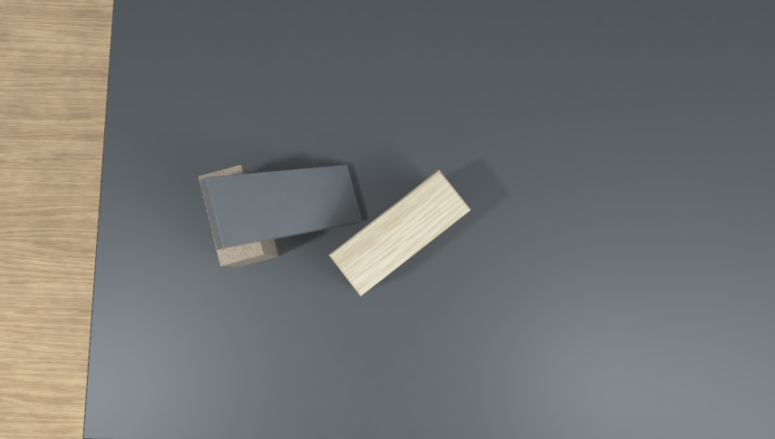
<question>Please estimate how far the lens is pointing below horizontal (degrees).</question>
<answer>85</answer>
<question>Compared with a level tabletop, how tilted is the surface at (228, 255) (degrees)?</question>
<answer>0</answer>
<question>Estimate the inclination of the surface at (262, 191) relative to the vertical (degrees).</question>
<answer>47</answer>
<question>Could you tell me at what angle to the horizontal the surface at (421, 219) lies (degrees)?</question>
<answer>0</answer>
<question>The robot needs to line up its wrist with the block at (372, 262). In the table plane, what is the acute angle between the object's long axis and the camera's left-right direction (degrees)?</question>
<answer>38</answer>
